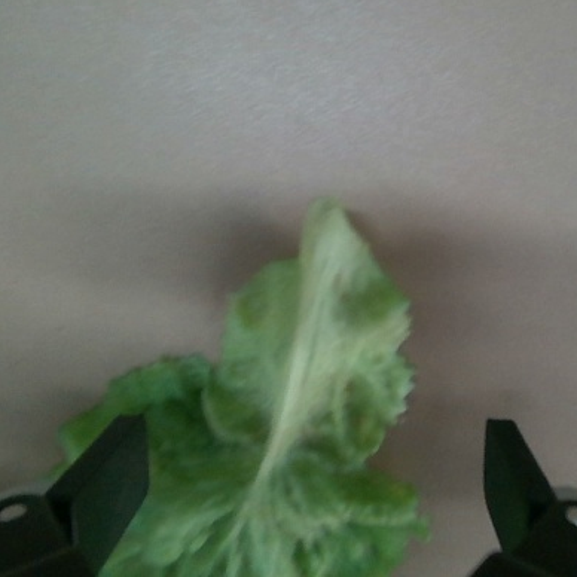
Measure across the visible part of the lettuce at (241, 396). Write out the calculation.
Physical size ≈ 10.0 cm
Edge pixels: (92, 409), (410, 383)
Size in the image = sqrt((410 - 92)^2 + (409 - 383)^2) = 319 px
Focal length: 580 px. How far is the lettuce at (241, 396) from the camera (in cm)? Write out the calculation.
Distance from the camera = focal length * physical size / size in the image = 580 * 10.0 / 319 = 18.2 cm
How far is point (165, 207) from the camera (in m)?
0.179
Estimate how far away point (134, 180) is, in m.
0.178
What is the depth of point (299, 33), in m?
0.174
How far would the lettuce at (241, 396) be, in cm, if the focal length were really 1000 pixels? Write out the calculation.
Distance from the camera = focal length * physical size / size in the image = 1000 * 10.0 / 319 = 31.3 cm
